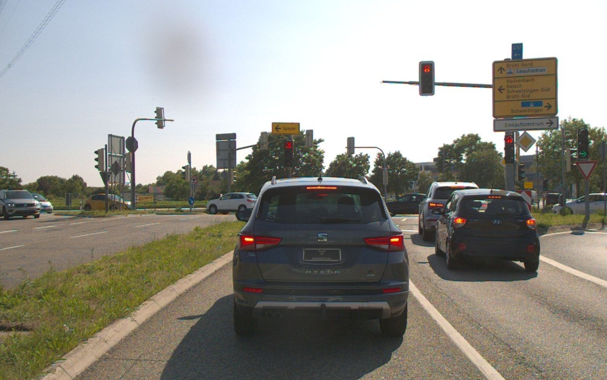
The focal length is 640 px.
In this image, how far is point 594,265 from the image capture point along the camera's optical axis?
12.9 metres

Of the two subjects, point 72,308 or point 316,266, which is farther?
point 72,308

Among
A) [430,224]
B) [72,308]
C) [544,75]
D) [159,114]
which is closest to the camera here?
[72,308]

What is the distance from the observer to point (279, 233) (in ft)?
19.8

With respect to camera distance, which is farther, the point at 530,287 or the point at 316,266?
the point at 530,287

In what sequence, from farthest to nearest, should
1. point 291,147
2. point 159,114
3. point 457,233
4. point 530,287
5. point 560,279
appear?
point 291,147
point 159,114
point 457,233
point 560,279
point 530,287

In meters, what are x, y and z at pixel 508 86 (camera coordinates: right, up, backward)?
(8.38, 4.05, -26.52)

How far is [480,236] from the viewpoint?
12.0 meters

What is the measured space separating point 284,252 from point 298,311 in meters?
0.54

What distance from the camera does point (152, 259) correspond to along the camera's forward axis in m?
11.8

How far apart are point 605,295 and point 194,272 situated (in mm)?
6301

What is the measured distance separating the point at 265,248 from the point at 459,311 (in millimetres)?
3021

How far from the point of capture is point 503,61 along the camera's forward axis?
26.6m

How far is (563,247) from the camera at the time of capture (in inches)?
657

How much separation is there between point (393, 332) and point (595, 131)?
68727mm

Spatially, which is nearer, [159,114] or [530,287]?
[530,287]

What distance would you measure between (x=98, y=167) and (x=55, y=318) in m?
29.3

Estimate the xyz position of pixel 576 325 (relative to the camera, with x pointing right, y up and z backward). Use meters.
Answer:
(3.03, -1.44, -7.21)

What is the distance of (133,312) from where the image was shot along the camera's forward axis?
7.13 metres

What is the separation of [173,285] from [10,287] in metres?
2.42

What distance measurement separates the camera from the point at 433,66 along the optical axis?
26942 millimetres

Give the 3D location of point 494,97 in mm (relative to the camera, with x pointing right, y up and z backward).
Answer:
(7885, 3631, -26691)

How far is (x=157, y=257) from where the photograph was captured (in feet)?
40.3
